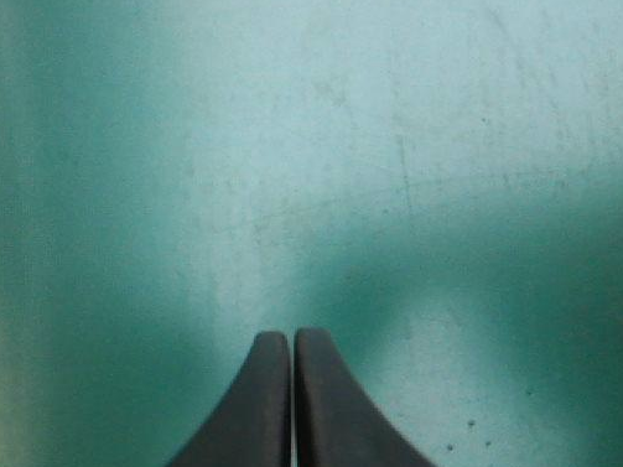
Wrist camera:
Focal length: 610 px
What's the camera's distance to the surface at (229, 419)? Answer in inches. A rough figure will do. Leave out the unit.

3

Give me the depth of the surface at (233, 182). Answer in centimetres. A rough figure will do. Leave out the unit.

25

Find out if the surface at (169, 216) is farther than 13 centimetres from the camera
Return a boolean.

True

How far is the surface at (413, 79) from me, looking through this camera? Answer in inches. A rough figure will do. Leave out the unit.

11

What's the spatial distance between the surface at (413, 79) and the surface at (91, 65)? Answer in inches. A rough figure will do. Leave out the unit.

5

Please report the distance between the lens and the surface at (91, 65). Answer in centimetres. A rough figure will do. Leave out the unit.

24

